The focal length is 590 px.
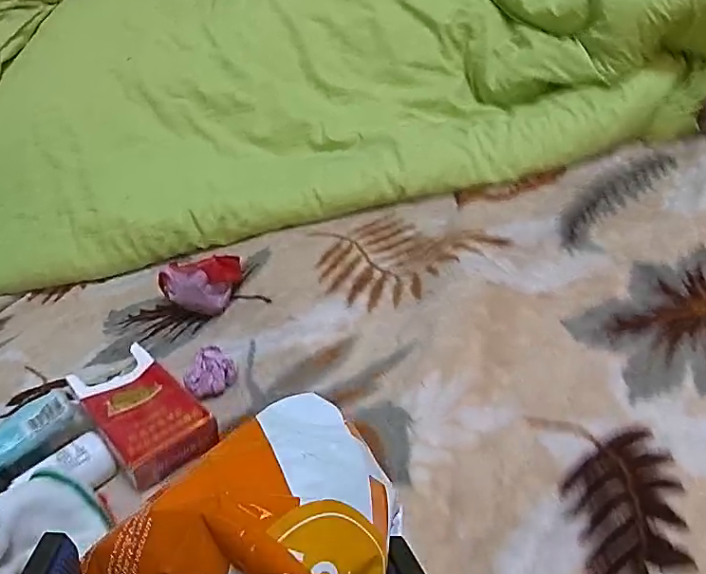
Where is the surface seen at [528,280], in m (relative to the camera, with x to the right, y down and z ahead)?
(0.120, -0.008, 0.387)

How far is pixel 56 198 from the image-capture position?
1.782 ft

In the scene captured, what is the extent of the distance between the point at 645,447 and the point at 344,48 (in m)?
0.523

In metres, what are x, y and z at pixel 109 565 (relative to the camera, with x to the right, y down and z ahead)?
(-0.044, 0.052, 0.092)

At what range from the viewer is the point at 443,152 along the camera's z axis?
21.02 inches

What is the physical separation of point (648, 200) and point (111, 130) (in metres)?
0.527

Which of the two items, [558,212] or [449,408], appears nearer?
[449,408]

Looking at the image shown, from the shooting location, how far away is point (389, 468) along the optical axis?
26.6 centimetres

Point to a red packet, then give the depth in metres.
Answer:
(147, 424), 0.296 metres

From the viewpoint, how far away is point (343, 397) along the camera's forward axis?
0.323m

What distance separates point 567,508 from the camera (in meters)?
0.224

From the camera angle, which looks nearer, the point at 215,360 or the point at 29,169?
the point at 215,360

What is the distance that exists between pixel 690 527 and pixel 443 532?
0.359 ft

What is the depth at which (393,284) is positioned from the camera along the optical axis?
418 millimetres

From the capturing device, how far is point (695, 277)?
0.357 metres

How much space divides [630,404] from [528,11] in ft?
1.611

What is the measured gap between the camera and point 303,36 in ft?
2.032

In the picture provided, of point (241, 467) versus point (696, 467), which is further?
point (696, 467)
